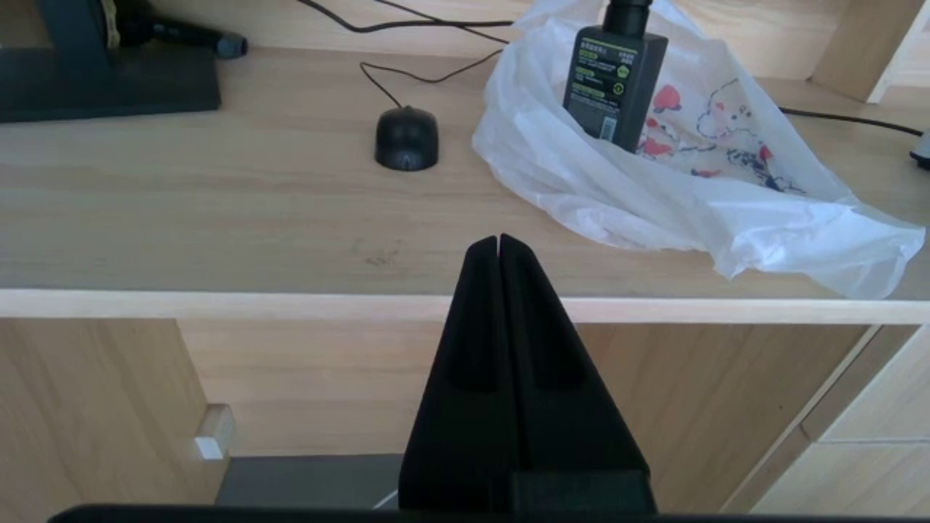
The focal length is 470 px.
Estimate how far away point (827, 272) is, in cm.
23.1
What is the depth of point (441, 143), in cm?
39.0
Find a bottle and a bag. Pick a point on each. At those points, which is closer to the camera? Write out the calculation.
Bottle: pixel (611, 80), depth ≈ 34.3 cm
Bag: pixel (683, 146), depth ≈ 41.8 cm
Depths: 34.3 < 41.8
Closer to the camera: bottle
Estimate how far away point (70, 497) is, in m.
0.57
